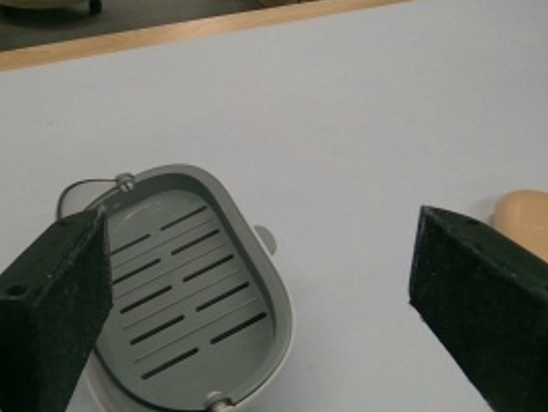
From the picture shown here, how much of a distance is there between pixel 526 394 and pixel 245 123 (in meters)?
0.295

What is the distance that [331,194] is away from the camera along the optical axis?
0.304 m

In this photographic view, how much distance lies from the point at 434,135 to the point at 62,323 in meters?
0.341

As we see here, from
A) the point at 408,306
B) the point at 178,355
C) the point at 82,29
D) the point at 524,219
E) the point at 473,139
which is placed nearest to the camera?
the point at 178,355

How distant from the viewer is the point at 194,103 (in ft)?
1.178

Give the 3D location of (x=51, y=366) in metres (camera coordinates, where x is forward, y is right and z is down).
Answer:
(0.067, -0.036, 0.026)

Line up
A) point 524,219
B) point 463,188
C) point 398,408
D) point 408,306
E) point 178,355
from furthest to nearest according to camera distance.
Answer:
point 463,188 → point 524,219 → point 408,306 → point 398,408 → point 178,355

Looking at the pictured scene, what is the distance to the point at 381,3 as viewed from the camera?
561 mm

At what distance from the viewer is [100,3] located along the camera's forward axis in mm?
1834

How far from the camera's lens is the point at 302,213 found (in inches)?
11.39

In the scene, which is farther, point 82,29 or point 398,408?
point 82,29

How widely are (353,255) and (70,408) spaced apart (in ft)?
0.565

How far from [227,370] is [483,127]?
303mm

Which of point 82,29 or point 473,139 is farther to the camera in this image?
point 82,29

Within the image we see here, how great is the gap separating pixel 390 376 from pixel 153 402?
118 millimetres

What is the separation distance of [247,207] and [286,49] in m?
0.213

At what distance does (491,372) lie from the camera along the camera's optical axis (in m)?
0.082

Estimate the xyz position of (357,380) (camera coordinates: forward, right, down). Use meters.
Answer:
(0.219, 0.039, 0.084)

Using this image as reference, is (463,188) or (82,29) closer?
(463,188)

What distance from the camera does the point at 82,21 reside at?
1728 millimetres

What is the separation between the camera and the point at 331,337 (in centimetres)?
23.2

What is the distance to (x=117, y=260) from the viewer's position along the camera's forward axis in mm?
209

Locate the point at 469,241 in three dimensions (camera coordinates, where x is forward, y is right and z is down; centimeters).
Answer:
(8.8, 3.6, 0.7)
